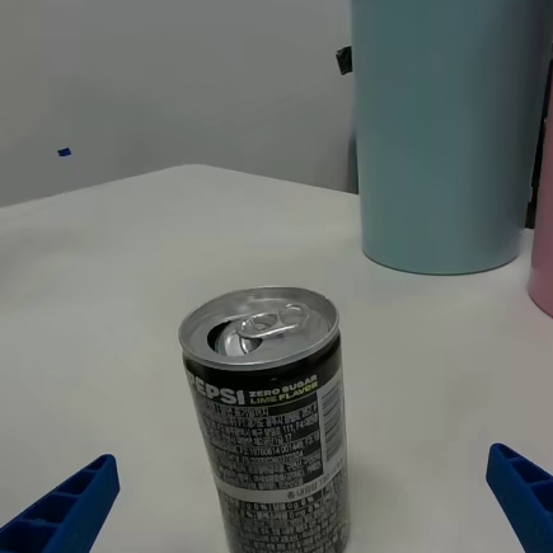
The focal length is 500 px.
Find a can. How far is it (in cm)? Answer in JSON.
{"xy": [270, 434], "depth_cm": 15.2}
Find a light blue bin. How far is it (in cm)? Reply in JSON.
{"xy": [451, 116], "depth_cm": 36.2}
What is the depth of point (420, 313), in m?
0.37
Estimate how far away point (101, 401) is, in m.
0.31
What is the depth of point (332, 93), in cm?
179.3
